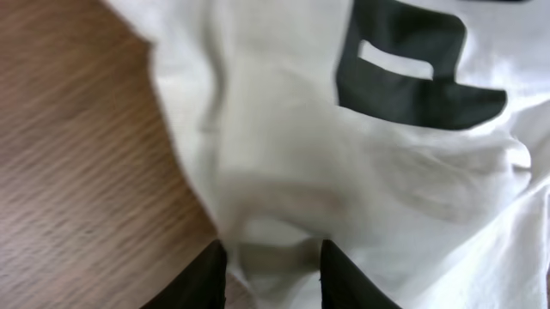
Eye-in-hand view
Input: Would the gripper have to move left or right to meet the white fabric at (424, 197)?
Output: right
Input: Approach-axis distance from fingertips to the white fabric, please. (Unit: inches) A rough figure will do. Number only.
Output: 1
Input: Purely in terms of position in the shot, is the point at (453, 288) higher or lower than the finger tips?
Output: lower
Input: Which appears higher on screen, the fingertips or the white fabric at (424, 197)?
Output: the white fabric at (424, 197)
